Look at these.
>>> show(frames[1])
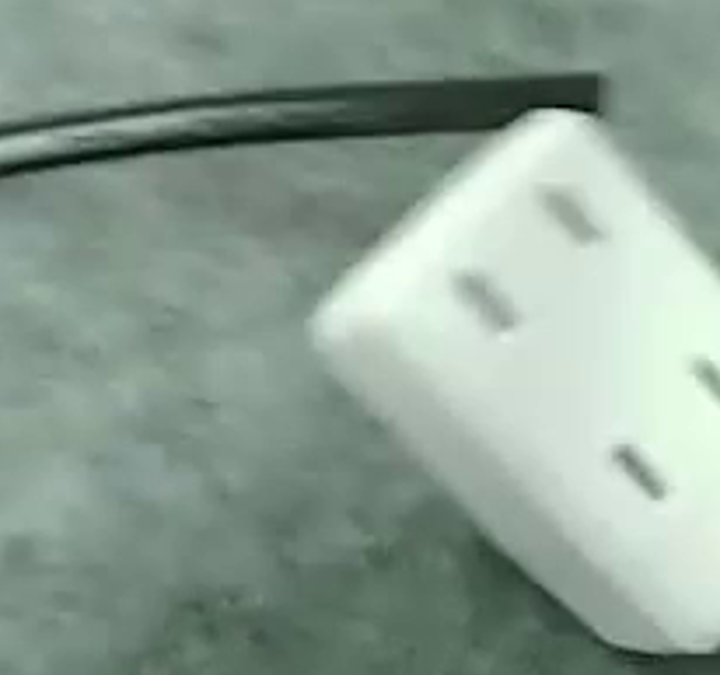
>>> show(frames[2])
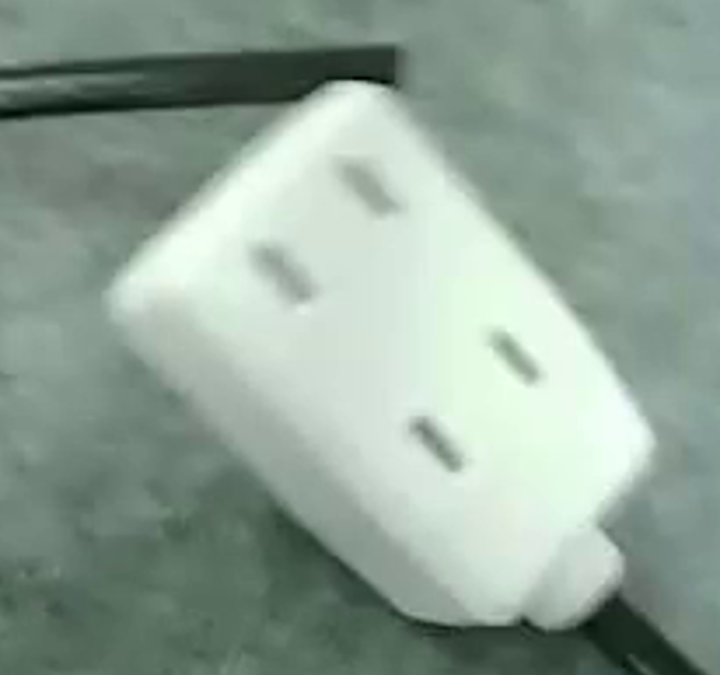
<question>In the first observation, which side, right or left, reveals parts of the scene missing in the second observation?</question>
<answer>Left.</answer>
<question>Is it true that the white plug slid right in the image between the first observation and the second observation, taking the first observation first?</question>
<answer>No.</answer>
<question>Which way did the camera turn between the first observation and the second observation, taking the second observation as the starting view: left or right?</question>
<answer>Left.</answer>
